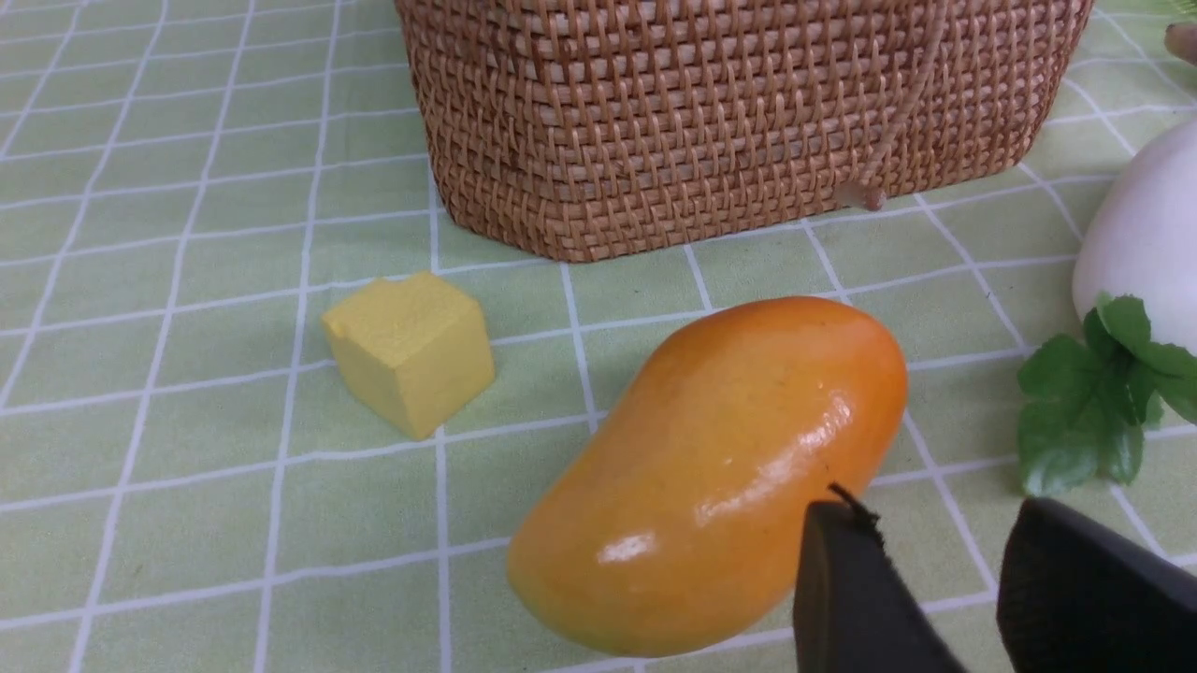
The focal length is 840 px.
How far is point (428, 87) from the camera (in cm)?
30.8
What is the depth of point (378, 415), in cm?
27.8
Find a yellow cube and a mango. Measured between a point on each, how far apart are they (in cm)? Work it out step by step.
Yellow cube: pixel (405, 328), depth ≈ 25.3 cm
Mango: pixel (754, 417), depth ≈ 20.3 cm
Difference in the image plane ≈ 9.8 cm
Depth difference = 25.3 − 20.3 = 5.0 cm
Distance = √(difference in the image plane² + depth difference²) = √(9.8² + 5.0²) = 11.0 cm
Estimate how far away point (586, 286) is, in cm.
32.0
